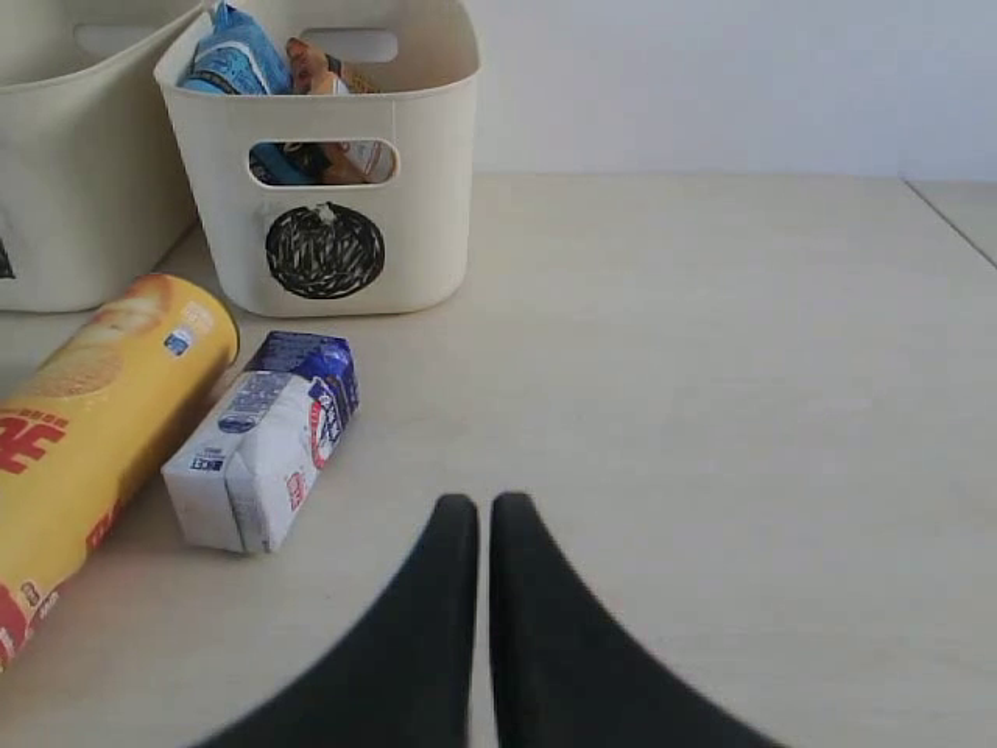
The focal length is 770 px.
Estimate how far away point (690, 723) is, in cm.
6.2
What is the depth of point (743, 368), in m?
0.45
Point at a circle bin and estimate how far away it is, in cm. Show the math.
Pixel: (413, 217)
Opposite edges: (184, 158), (471, 158)
Span in the image = 471 − 184 = 287 px
True span ≈ 15.6 cm
Depth = focal length × true span / span in the image = 770 × 15.6 / 287 = 41.9 cm
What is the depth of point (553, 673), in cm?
7.0
